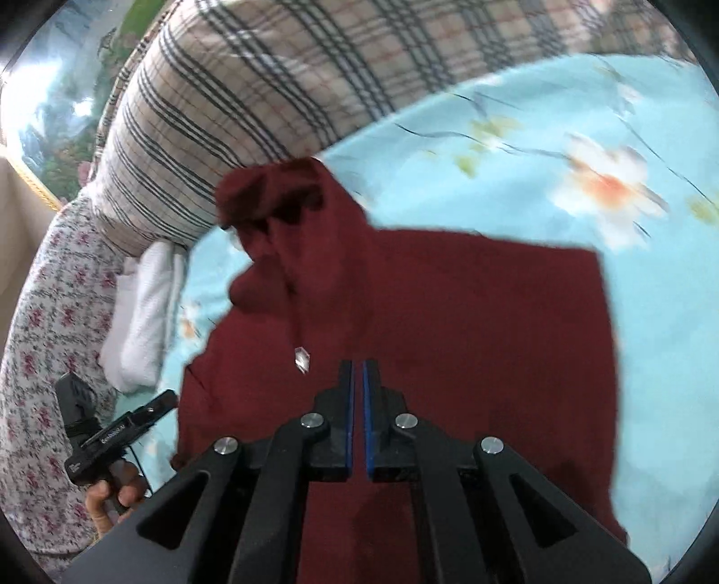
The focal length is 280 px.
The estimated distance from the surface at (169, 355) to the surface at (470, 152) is 0.57 meters.
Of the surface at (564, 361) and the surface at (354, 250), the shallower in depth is the surface at (564, 361).
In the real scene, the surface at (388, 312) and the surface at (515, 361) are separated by 0.10 meters, point to point.
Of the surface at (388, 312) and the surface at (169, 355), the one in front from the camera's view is the surface at (388, 312).
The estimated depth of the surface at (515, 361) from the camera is 0.14 meters.
